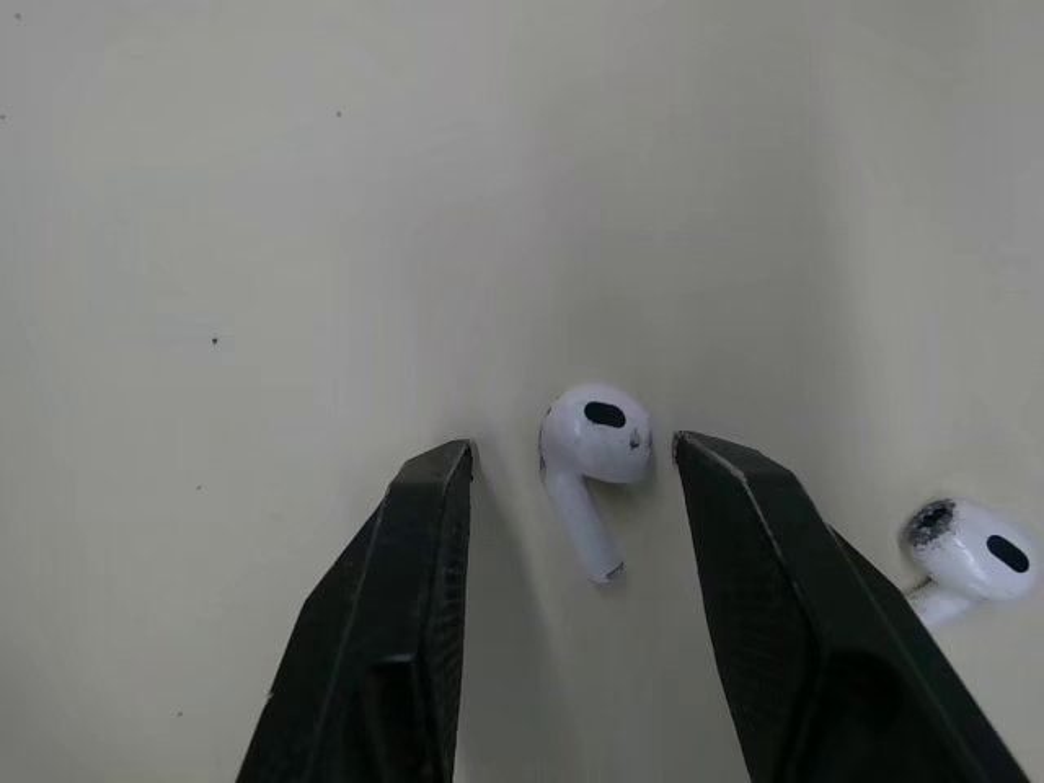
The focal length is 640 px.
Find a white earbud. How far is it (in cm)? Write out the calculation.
Position in the image: (591, 462)
Endpoints: (595, 384), (595, 581)
Size in pixels = 581 - 384 = 197 px
Actual size ≈ 3.1 cm
Distance from the camera = focal length × actual size / size in pixels = 640 × 3.1 / 197 = 10.1 cm
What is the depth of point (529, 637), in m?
0.102
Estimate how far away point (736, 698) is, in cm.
7.7
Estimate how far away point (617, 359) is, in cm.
10.1
